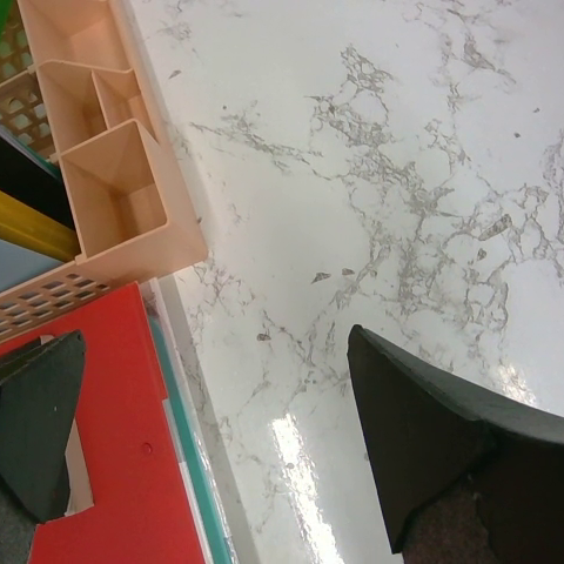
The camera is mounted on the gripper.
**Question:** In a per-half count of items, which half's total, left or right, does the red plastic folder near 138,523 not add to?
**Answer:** right

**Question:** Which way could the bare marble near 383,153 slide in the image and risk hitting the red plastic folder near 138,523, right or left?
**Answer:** left

